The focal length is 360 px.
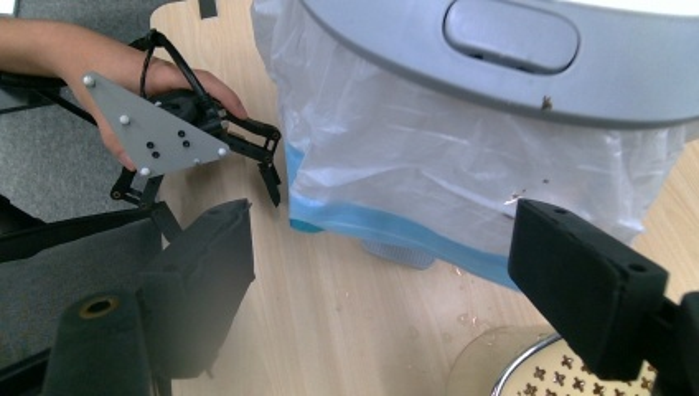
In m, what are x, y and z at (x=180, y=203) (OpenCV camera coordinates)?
(-0.167, 0.006, 0.356)

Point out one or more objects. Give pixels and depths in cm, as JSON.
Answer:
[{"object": "perforated metal insert", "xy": [559, 375], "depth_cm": 21.0}, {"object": "liner", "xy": [460, 155], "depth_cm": 13.6}]

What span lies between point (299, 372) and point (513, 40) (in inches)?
11.45

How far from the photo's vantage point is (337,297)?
12.75 inches

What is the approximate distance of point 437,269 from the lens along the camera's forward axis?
332 mm

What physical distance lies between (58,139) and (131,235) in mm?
989

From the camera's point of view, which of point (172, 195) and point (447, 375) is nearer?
point (447, 375)

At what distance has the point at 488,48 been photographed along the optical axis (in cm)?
10.9

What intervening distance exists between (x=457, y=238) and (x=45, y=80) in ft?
1.16

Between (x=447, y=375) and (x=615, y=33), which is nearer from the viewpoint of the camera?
(x=615, y=33)

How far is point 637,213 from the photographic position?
4.82 inches

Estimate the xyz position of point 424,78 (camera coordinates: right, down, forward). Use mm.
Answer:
(24, -37, 111)

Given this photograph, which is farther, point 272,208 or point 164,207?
point 272,208

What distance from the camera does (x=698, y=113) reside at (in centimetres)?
10.5

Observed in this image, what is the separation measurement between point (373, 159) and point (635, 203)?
9.5 cm

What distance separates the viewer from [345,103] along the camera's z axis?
0.14m

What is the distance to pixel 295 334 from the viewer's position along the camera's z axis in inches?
12.33

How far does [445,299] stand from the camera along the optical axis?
322mm
